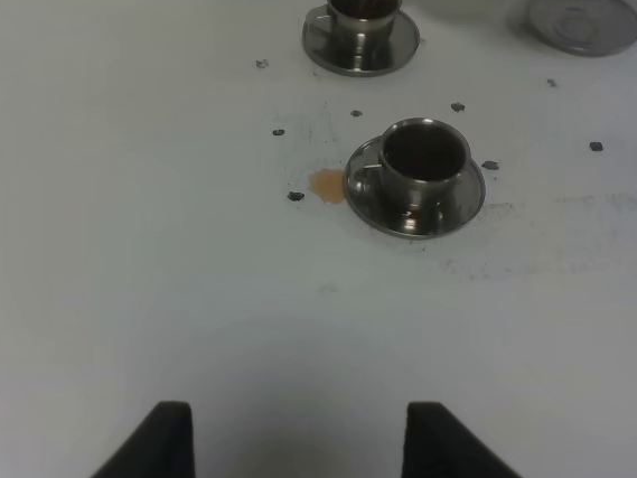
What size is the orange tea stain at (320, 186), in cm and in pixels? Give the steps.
Actual size ≈ 2.3 cm
Edge pixels: (309, 186), (343, 186)
Size in the image = 343 − 309 = 34 px
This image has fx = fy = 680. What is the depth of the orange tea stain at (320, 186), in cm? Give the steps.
Distance from the camera = focal length × actual size / size in the image = 680 × 2.3 / 34 = 46.0 cm
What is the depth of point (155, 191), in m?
0.453
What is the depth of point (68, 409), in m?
0.363
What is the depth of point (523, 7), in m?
0.584
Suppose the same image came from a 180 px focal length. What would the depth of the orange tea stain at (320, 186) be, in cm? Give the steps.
Distance from the camera = focal length × actual size / size in the image = 180 × 2.3 / 34 = 12.2 cm
